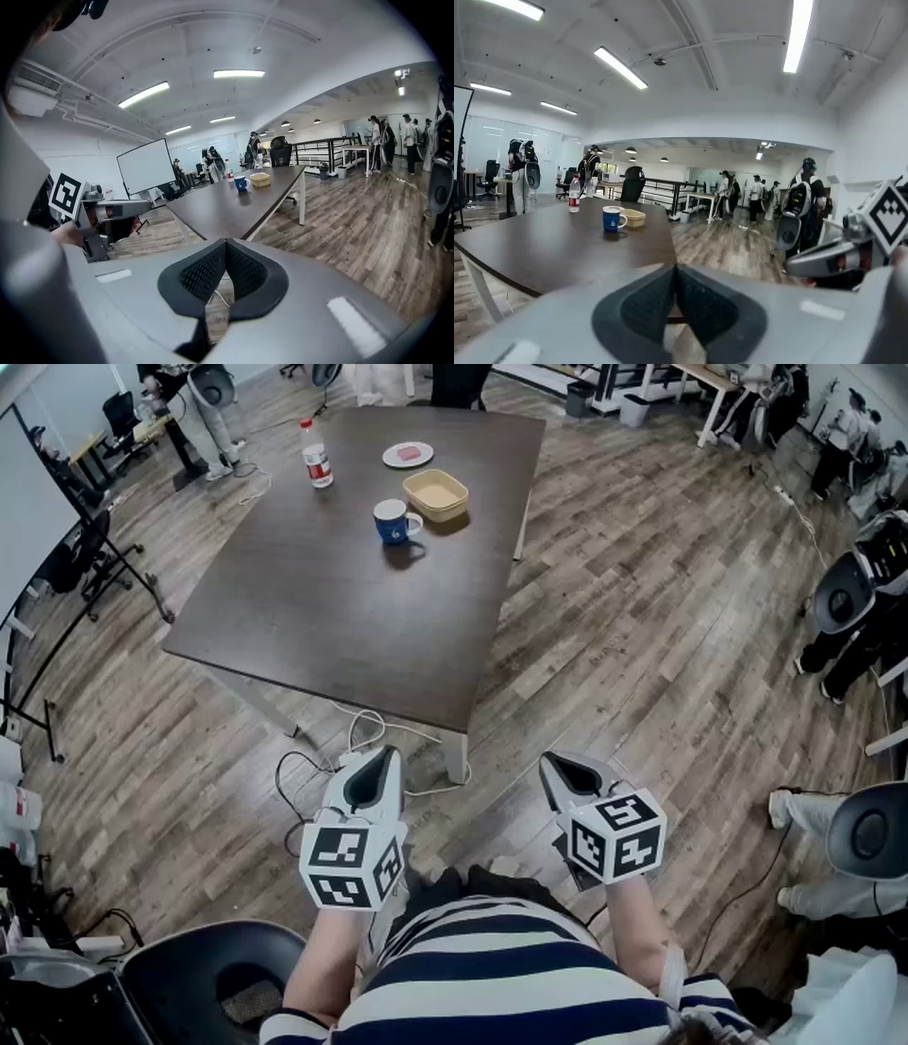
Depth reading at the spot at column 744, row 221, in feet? I'd say 14.6 ft.
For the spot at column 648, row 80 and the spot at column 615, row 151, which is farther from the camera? Probably the spot at column 615, row 151.
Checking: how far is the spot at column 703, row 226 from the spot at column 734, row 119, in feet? About 9.1 ft.
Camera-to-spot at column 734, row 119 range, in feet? 10.7 ft.
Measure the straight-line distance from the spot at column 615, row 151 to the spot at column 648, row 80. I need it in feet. They're about 10.7 ft apart.
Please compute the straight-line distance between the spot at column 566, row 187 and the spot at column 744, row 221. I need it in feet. 19.8 ft or so.
